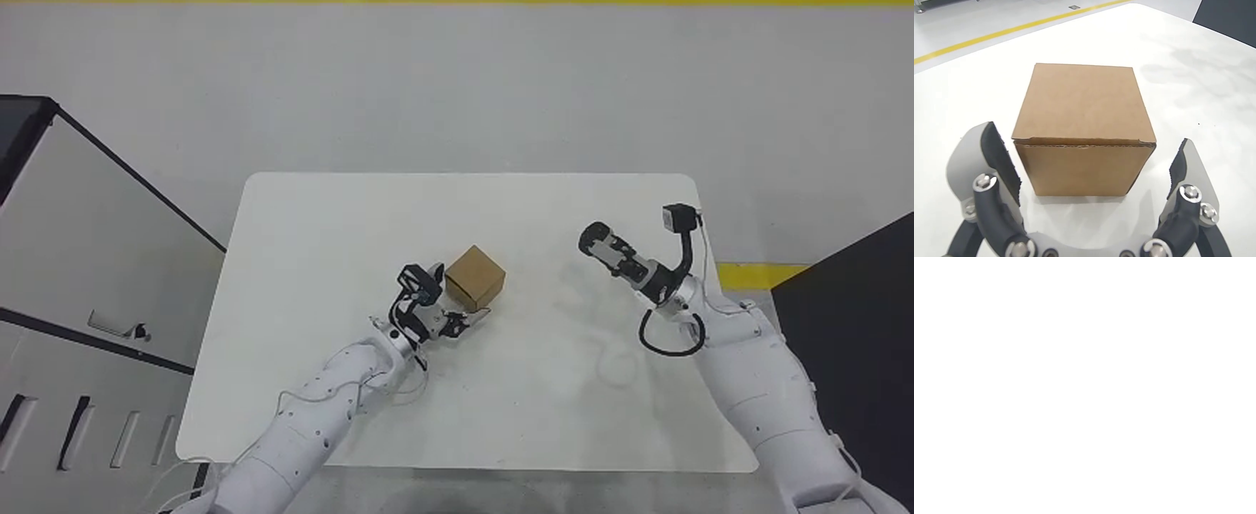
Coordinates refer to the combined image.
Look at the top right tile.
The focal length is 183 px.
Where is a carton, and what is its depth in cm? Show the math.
Pixel: (1083, 133)
Opposite edges: (1013, 129), (1153, 130)
Apparent size = sqrt((1153 - 1013)^2 + (130 - 129)^2) = 140 px
Actual size: about 7.8 cm
Distance from the camera = focal length * actual size / apparent size = 183 * 7.8 / 140 = 10.2 cm
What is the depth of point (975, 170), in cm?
7.8
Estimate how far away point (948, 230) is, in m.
0.136
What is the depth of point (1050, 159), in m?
0.111
